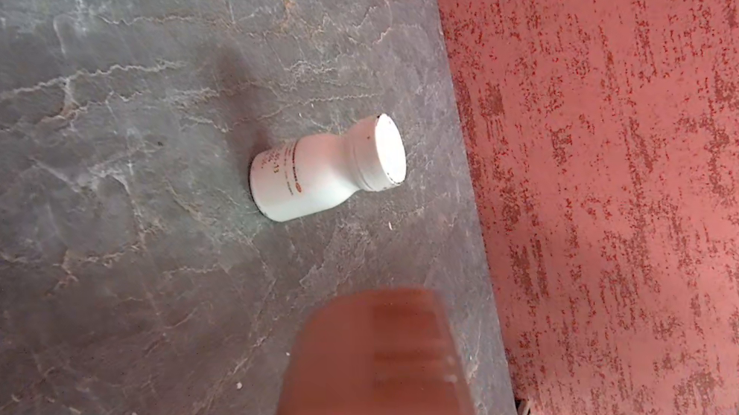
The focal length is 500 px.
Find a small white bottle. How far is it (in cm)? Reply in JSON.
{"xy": [311, 172], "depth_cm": 23.6}
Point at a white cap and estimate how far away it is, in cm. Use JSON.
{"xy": [376, 144], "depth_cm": 22.1}
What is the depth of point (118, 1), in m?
0.20
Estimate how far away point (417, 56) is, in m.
0.52
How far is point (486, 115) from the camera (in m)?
0.68
